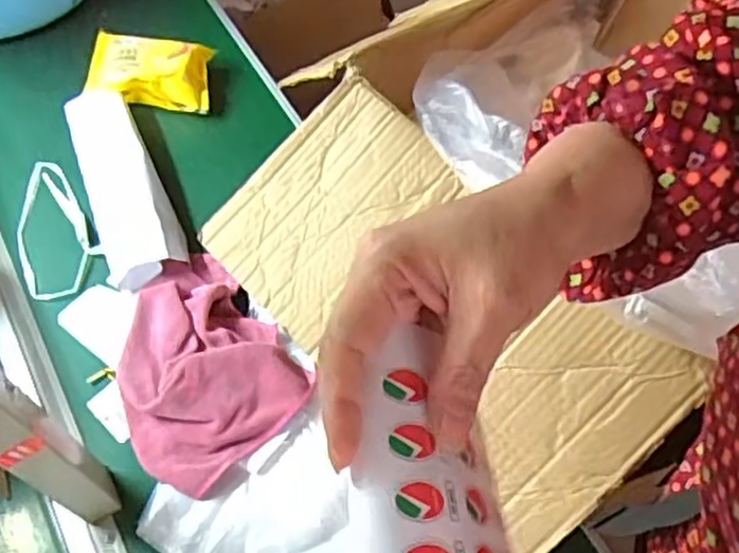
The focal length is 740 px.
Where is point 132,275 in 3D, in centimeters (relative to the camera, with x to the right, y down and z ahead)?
(-23.3, -0.1, 71.7)

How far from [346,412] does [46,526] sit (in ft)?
1.545

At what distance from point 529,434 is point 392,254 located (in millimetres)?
363

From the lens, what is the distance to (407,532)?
0.266 metres

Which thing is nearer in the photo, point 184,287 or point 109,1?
point 184,287

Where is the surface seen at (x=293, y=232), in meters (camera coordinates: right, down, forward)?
(-0.074, -0.043, 0.718)

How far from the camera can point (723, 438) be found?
33.4cm

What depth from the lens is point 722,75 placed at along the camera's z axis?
0.343 metres

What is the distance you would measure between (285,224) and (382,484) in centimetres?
47.6

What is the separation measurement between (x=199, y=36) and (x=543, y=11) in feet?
1.664

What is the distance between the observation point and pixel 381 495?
27.1 centimetres

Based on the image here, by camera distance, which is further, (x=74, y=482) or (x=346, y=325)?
(x=74, y=482)

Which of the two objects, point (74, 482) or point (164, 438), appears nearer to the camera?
point (74, 482)

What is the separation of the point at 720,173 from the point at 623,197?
0.039 metres

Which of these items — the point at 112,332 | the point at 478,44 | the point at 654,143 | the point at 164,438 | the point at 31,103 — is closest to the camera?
the point at 654,143

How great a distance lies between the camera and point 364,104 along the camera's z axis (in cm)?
72.5

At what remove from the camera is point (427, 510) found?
272mm

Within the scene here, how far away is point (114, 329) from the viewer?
69.3 cm

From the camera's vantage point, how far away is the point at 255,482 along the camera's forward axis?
0.617m

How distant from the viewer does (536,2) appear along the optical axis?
1052 mm

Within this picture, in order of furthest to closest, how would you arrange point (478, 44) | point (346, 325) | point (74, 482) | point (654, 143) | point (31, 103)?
point (478, 44) → point (31, 103) → point (74, 482) → point (654, 143) → point (346, 325)

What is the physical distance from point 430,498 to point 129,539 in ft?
1.369

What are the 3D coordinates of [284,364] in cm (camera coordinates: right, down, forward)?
(-7.8, 8.0, 66.4)
